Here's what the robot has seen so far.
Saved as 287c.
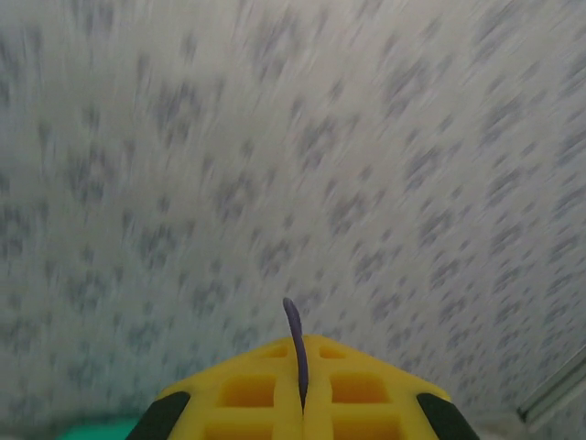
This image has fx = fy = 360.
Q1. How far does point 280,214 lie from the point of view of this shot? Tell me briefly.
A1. Looks like 0.346 m.

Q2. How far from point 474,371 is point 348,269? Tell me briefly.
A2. 0.417 m

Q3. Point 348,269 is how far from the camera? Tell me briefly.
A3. Roughly 0.412 m.

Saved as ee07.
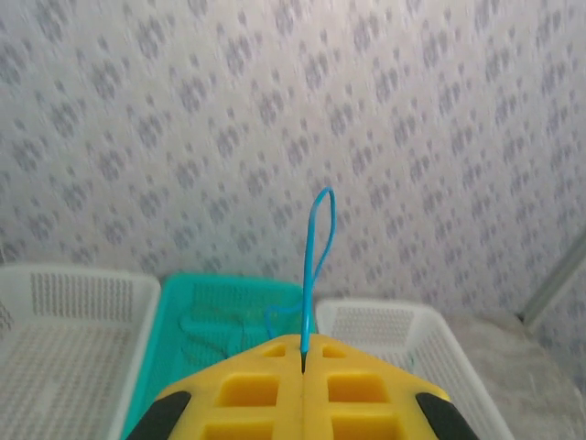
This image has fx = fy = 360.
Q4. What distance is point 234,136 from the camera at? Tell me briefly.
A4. Roughly 0.567 m from the viewpoint.

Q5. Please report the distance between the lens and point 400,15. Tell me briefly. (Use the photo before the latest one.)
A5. About 0.268 m from the camera.

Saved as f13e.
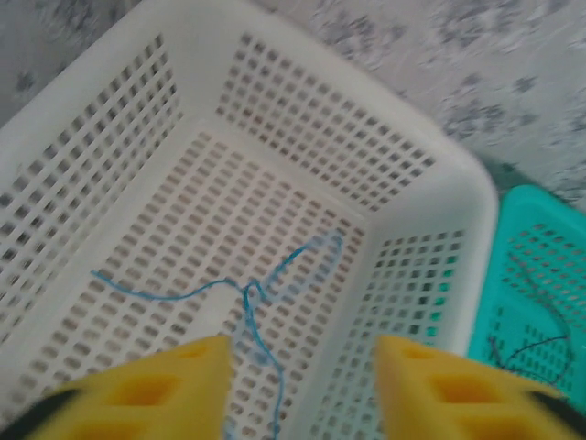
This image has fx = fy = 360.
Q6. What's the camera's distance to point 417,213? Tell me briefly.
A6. About 0.290 m from the camera.

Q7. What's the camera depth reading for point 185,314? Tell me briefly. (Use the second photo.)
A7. Maybe 0.675 m.

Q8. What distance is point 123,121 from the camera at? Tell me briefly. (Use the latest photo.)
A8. 0.224 m or so.

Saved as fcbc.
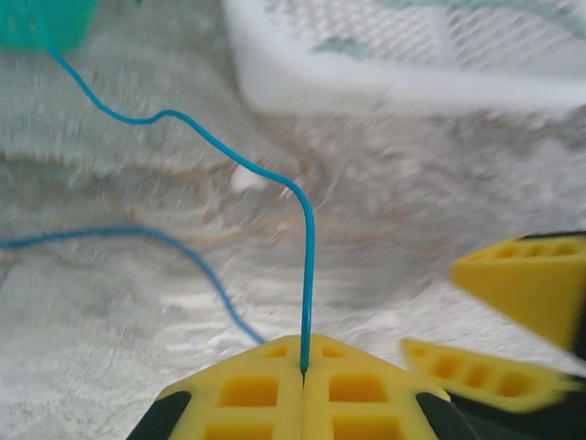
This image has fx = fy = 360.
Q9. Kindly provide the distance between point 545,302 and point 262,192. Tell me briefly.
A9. About 0.158 m, straight-line.

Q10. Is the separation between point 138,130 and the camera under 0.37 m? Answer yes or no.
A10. yes

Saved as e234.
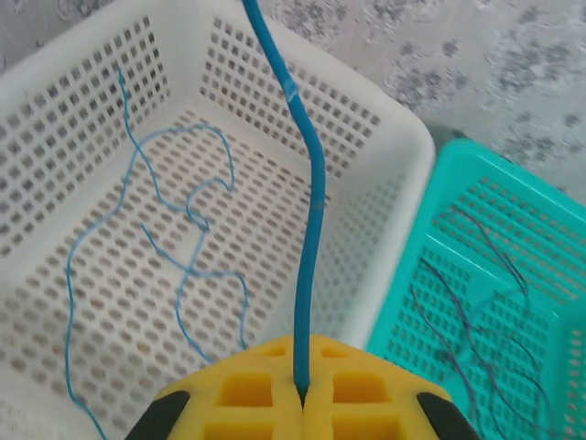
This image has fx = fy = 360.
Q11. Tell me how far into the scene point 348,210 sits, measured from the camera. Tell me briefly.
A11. Maybe 0.335 m.

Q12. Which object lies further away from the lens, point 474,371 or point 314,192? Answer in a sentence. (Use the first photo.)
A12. Point 474,371 is more distant.

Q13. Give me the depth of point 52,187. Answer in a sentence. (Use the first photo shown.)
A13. The camera is 0.278 m from point 52,187.

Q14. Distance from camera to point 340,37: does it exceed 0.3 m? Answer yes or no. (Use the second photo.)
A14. yes

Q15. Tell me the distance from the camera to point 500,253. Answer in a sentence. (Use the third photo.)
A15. I'd say 0.242 m.

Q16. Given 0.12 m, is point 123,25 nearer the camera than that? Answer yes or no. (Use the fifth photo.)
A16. no

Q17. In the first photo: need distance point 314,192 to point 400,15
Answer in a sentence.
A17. I get 0.158 m.

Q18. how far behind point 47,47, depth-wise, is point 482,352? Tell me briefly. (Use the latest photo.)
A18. By about 0.113 m.

